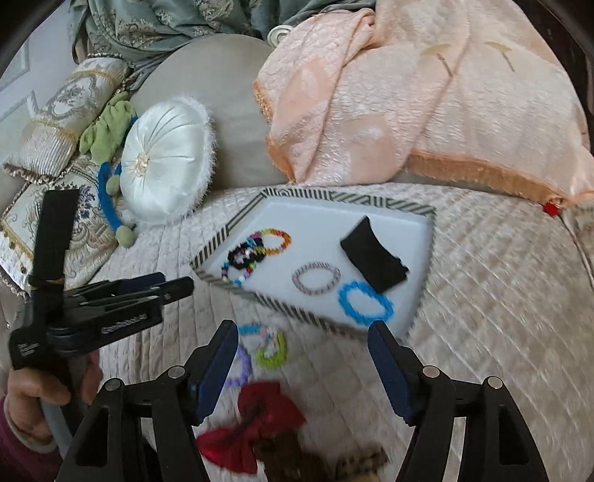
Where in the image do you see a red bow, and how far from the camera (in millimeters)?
(259, 425), 151 millimeters

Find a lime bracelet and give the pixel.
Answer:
(272, 352)

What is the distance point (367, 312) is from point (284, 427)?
0.513 feet

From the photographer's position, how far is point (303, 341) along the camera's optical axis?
25.0 cm

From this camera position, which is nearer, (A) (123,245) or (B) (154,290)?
(B) (154,290)

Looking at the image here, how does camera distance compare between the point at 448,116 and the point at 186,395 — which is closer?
the point at 186,395

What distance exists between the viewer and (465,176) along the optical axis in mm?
378

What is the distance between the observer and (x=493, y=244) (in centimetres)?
27.6

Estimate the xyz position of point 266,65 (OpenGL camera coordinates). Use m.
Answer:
(-0.072, 0.425, -0.451)

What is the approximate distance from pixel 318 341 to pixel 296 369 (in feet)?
0.134

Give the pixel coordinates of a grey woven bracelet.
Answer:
[316, 278]

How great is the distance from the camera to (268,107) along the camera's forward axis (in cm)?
49.4

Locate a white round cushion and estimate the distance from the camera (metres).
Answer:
(167,161), 0.508 metres

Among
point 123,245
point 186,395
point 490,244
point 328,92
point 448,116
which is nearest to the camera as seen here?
point 186,395

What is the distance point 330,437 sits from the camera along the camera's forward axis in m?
0.157

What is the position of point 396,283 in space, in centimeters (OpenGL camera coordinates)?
(11.7, -4.8, -25.7)

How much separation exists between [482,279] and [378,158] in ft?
0.975

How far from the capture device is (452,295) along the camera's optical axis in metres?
0.241

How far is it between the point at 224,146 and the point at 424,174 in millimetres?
511

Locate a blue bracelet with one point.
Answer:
[364, 303]

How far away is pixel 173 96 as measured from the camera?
548mm

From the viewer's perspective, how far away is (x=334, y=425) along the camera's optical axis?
0.545 ft

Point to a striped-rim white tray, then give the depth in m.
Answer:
(236, 219), 0.430 m
